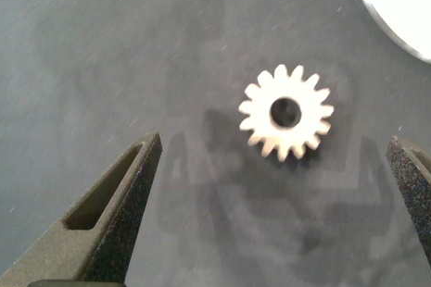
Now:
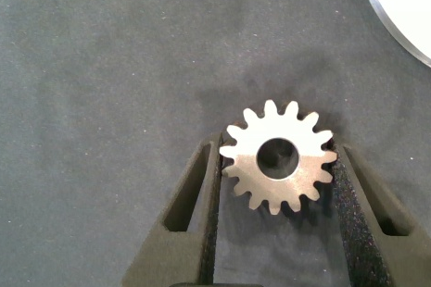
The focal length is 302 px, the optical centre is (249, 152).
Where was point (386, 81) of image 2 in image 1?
[377, 66]
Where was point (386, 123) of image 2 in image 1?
[378, 100]
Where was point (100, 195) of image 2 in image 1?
hidden
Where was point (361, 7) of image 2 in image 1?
[357, 7]
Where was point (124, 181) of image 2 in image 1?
hidden
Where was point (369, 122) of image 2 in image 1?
[364, 99]
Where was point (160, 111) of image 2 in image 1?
[196, 88]
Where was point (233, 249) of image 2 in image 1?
[252, 206]
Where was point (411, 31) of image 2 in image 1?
[397, 25]
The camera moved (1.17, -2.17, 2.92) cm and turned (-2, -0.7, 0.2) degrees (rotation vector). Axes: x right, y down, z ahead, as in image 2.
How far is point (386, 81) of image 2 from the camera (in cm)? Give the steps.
Match in image 1: (377, 66)
Lens distortion: small
Corrected for the turn = (377, 66) rotated by (2, 0.7, -0.2) degrees = (382, 54)
Shift in y = 54 - 81 = -27 px
Pixels from centre = 54 - 152 = -98 px
Depth = (focal length · move down - pixels from centre · move ahead) / shift = (302 · (-2.17) - (-98) · 2.92) / (-27) = (-655.34 - (-286.16)) / (-27) = -369.18 / (-27) = 13.7 cm
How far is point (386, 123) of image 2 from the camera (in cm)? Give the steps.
Match in image 1: (378, 100)
Lens distortion: small
Corrected for the turn = (378, 100) rotated by (2, 0.7, -0.2) degrees = (383, 88)
Shift in y = 88 - 123 = -35 px
Pixels from centre = 88 - 152 = -64 px
Depth = (focal length · move down - pixels from centre · move ahead) / shift = (302 · (-2.17) - (-64) · 2.92) / (-35) = (-655.34 - (-186.88)) / (-35) = -468.46 / (-35) = 13.4 cm
